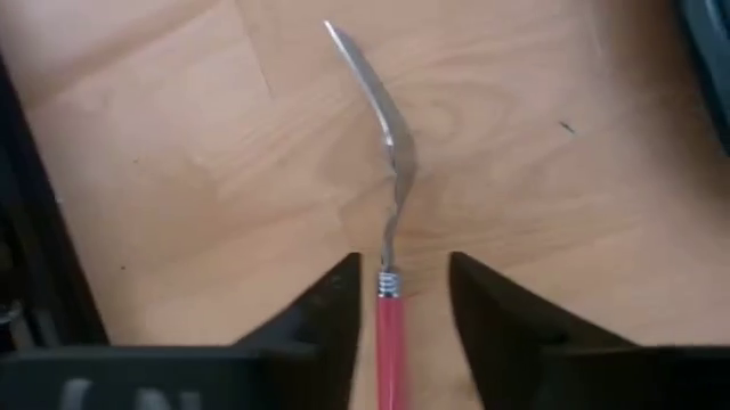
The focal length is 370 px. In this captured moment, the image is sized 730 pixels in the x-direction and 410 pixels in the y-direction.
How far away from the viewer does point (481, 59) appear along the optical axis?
14.0cm

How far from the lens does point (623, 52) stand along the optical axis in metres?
0.131

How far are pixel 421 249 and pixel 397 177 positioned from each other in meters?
0.031

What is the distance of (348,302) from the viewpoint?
0.258 ft

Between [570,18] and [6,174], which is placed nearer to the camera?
[570,18]

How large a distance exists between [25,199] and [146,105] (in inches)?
2.57

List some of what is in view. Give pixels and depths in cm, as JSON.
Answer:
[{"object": "fork", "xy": [390, 286], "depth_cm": 14.6}]

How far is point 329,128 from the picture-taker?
153 millimetres

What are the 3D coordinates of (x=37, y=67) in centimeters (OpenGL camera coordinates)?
(-15.9, 6.8, -17.6)

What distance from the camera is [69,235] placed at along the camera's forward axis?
0.179 m

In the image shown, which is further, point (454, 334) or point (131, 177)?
point (131, 177)

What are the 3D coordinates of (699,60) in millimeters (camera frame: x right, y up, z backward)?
(101, 45, -111)

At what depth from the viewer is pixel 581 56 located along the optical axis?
0.438ft

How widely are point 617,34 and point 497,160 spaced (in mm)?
60

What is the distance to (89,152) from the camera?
17.5 centimetres

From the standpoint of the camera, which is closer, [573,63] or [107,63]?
[573,63]

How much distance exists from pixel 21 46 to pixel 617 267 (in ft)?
0.926

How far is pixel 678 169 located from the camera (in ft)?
0.428
